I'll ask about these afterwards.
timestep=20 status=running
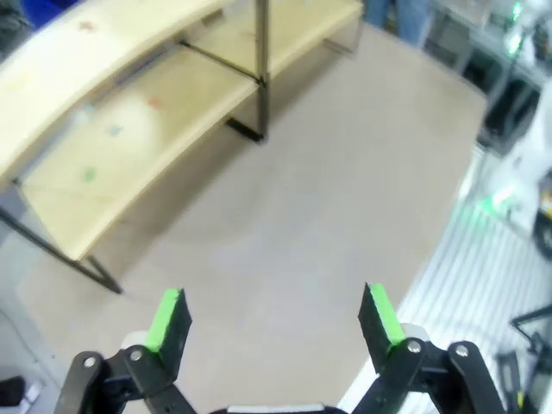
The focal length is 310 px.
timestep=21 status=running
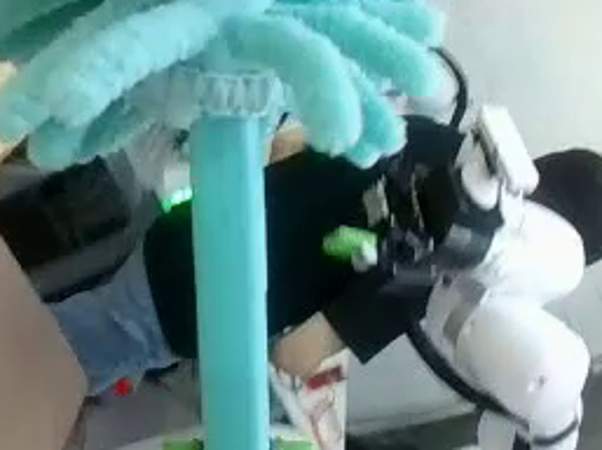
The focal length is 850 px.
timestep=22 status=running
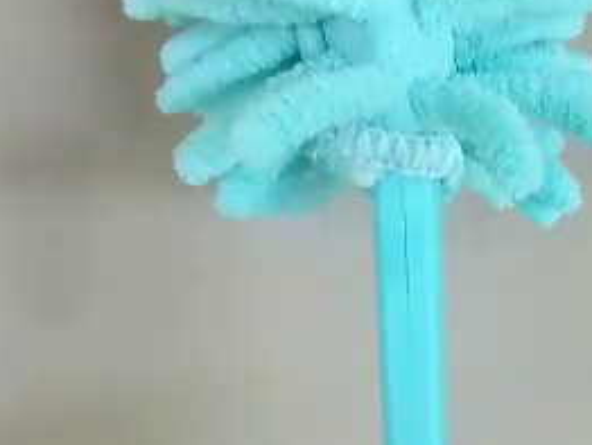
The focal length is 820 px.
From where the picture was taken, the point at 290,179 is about 12 centimeters away.
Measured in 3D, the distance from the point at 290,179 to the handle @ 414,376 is 3 centimeters.
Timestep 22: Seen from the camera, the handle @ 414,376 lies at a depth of 11 centimeters.
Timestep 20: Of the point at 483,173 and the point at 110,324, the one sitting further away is the point at 483,173.
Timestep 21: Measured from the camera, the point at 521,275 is 79 centimeters away.
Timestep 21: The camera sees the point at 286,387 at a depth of 214 centimeters.
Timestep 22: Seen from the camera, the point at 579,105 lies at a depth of 11 centimeters.
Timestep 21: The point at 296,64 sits 10 centimeters from the camera.
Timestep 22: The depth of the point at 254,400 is 26 centimeters.
